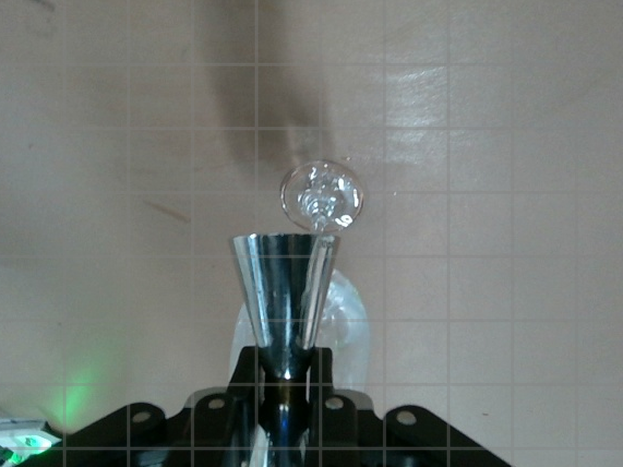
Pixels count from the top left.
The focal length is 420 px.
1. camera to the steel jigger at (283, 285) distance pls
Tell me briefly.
Close to 134 millimetres.
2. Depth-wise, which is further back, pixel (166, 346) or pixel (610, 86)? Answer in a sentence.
Pixel (166, 346) lies farther out.
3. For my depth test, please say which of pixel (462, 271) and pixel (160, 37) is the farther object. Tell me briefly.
Probably pixel (462, 271).
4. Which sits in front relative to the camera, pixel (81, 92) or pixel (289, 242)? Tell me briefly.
Going with pixel (289, 242).
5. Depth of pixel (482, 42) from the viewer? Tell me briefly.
Approximately 266 millimetres.
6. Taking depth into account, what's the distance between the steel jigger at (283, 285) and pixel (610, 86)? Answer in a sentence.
They're about 275 millimetres apart.
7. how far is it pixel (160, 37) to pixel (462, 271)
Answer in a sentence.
The distance is about 312 millimetres.
